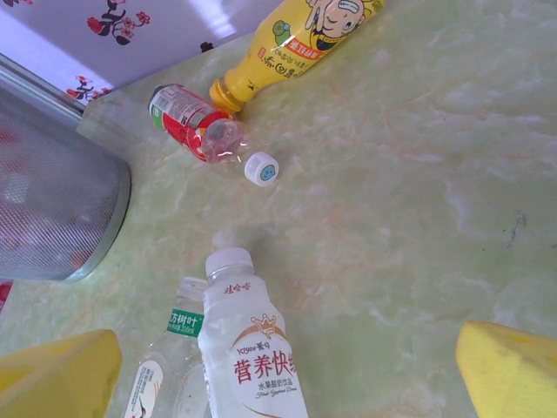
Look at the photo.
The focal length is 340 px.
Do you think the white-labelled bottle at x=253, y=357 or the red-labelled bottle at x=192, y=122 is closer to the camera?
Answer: The white-labelled bottle
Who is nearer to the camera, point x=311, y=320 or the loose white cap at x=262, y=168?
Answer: Point x=311, y=320
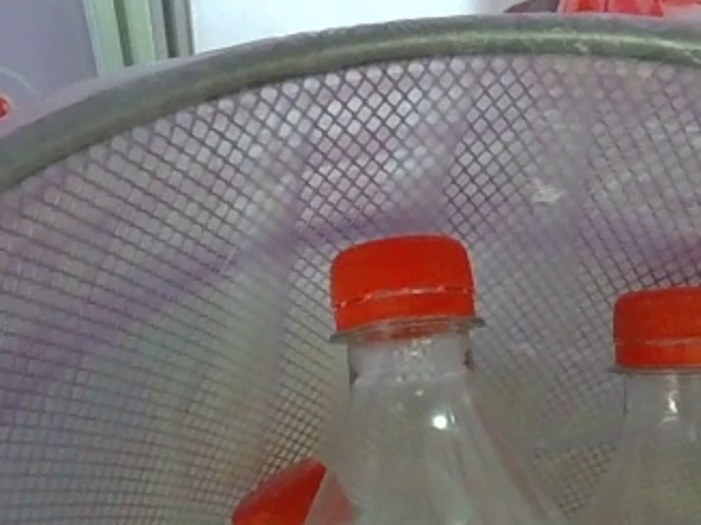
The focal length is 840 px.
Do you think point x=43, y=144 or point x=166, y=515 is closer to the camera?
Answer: Point x=43, y=144
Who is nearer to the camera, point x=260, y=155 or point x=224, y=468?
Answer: Point x=260, y=155
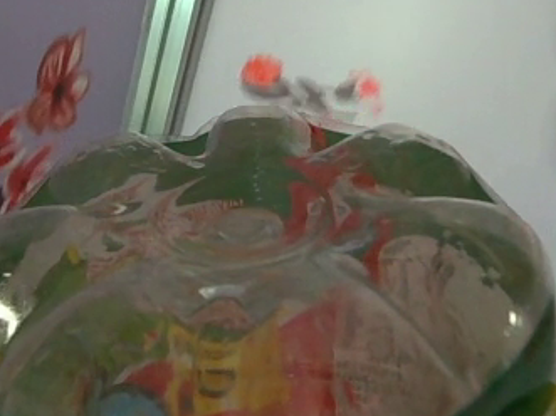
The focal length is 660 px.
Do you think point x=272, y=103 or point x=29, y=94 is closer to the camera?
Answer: Point x=29, y=94
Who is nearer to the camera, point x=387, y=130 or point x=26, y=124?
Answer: Point x=26, y=124
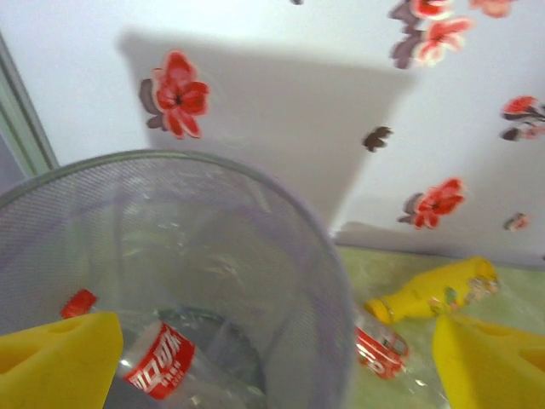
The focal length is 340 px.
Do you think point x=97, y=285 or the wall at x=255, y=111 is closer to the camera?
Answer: Point x=97, y=285
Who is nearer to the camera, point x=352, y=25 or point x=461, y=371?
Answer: Point x=461, y=371
